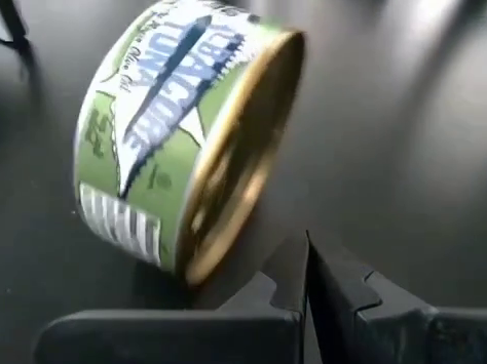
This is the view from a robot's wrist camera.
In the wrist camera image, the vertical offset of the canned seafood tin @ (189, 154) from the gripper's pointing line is 1.4 in up.
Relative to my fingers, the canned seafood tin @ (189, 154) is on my left.
